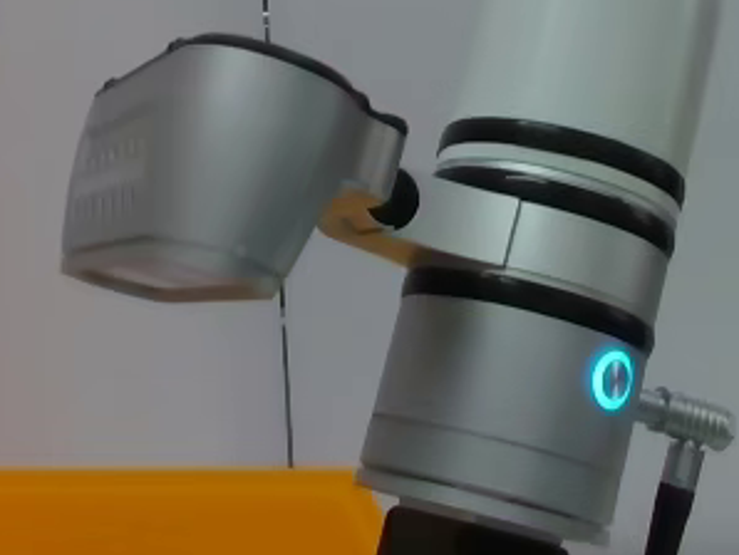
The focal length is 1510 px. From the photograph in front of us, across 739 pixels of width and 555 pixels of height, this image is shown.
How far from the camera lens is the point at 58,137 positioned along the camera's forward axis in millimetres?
777

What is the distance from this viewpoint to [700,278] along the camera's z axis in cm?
86.3

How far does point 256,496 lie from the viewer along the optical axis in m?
0.586

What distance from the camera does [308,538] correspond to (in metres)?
0.580

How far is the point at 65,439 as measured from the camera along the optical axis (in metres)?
0.774

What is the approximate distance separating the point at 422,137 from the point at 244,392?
0.188 meters

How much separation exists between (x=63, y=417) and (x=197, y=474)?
19.6 centimetres

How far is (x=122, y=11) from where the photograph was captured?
2.718 ft

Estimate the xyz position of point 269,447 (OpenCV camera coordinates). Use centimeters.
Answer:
(-6.1, 10.4, 95.1)

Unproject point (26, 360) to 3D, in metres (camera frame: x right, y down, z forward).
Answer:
(-0.164, 0.039, 0.750)

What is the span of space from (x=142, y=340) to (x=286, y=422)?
160mm

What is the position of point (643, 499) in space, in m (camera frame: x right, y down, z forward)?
(0.159, 0.129, 0.881)

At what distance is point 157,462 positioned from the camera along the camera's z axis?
844 millimetres

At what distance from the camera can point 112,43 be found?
818mm

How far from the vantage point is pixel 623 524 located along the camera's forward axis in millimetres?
886
